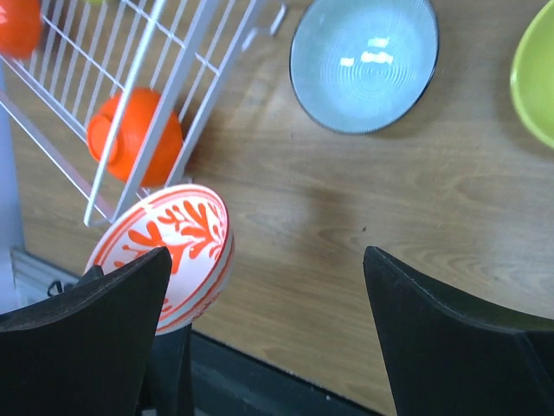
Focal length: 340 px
Turn this picture through a half turn: is the lime-yellow bowl at (531, 80) then on the left or right of it?
Left
If a grasp were aimed at the exact centre of this view, on which side of the gripper would the lime-yellow bowl at (531, 80) be, left or right?
Right
